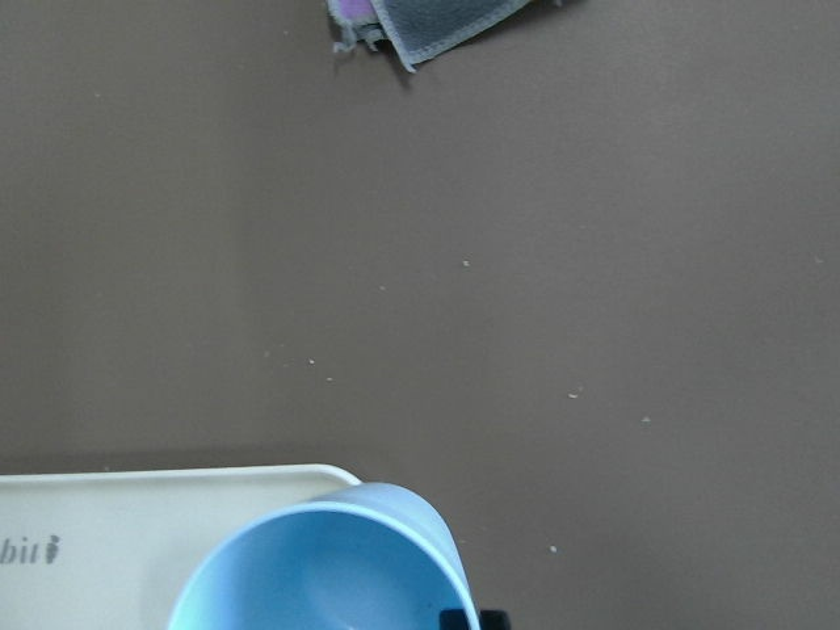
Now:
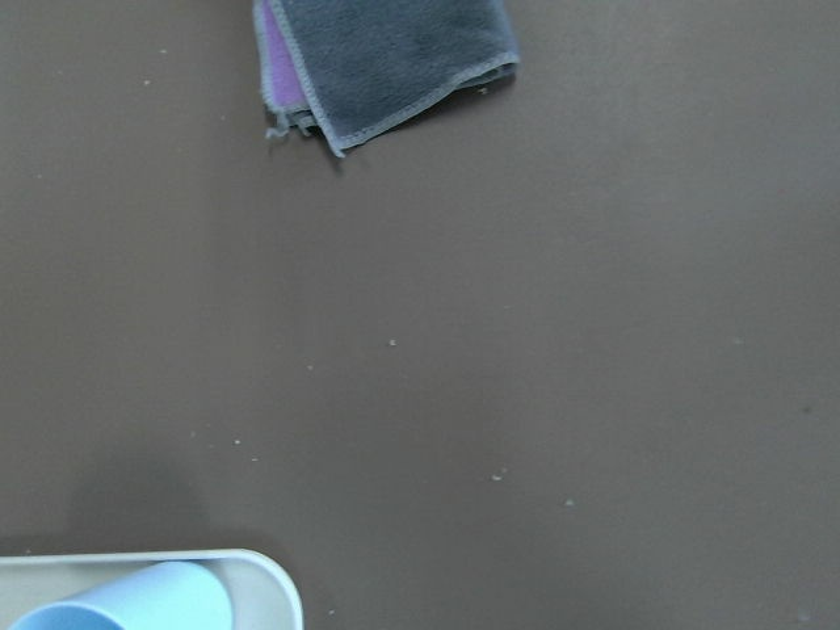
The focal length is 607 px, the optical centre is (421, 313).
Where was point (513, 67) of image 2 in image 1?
out of view
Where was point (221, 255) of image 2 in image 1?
[288, 176]
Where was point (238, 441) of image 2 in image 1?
[312, 361]
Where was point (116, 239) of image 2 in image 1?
[179, 160]
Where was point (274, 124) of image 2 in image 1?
[340, 37]
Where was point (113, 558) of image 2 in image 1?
[193, 473]
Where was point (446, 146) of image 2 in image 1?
[520, 60]
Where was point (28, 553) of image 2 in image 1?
[106, 470]
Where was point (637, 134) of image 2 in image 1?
[718, 47]
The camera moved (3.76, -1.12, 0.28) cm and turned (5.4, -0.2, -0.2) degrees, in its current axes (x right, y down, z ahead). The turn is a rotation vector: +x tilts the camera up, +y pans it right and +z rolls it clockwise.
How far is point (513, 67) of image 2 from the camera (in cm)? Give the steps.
Match in image 1: out of view, so can't triangulate
Estimated depth ≈ 30.4 cm
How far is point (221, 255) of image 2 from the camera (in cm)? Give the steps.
Match in image 1: (288, 176)
Lens distortion: small
Corrected for the turn = (288, 176) rotated by (-5.4, 0.2, 0.2) degrees = (293, 235)
Disparity in x = 293 − 221 = 72 px
Pixels from centre = 293 − 421 = -128 px
Depth = (focal length × move right − pixels from centre × move ahead) / disparity = (607 × 3.76 − (-128) × 0.28) / 72 = (2282.32 − (-35.84)) / 72 = 2318.16 / 72 = 32.2 cm
